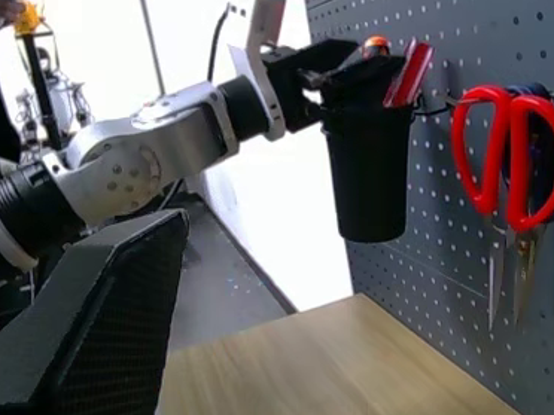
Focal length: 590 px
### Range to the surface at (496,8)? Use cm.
~38.1 cm

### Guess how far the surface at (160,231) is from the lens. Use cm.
~9.1 cm

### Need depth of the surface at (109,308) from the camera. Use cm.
~7.2 cm

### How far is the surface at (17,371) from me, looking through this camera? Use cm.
~6.3 cm

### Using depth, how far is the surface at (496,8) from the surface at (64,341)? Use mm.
~388 mm

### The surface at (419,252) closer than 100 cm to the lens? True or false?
True

